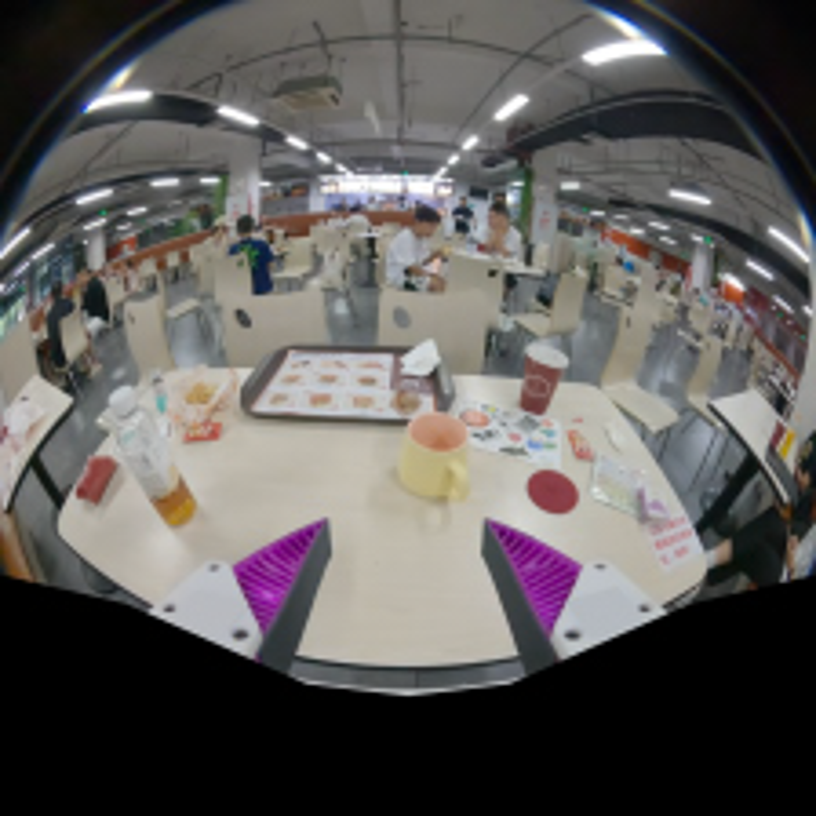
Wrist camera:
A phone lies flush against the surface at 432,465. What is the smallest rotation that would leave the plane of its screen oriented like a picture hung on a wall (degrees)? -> ~4°
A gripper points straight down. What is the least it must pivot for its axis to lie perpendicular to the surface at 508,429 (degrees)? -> ~1°
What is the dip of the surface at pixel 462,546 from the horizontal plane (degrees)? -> ~0°
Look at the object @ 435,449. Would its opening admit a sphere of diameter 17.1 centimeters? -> Nope
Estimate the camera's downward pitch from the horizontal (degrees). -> ~35°
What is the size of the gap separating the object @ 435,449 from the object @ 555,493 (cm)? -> ~11.3 centimeters
